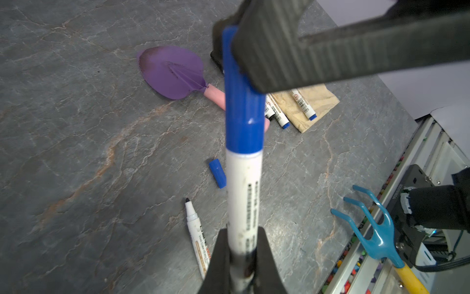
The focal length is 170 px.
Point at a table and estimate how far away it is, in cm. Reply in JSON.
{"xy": [76, 128], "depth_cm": 18.5}
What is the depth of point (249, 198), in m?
0.062
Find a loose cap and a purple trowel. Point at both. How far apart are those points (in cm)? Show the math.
Loose cap: pixel (217, 173), depth ≈ 20.6 cm
Purple trowel: pixel (173, 71), depth ≈ 21.9 cm
Offset in the image plane ≈ 13.7 cm
Depth offset = 21.9 - 20.6 = 1.3 cm
Straight-line distance = √(offset in the image plane² + depth offset²) = √(13.7² + 1.3²) = 13.8 cm
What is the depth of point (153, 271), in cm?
16.4
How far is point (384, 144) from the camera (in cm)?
34.8
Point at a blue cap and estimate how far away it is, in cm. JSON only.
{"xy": [241, 114], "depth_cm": 5.0}
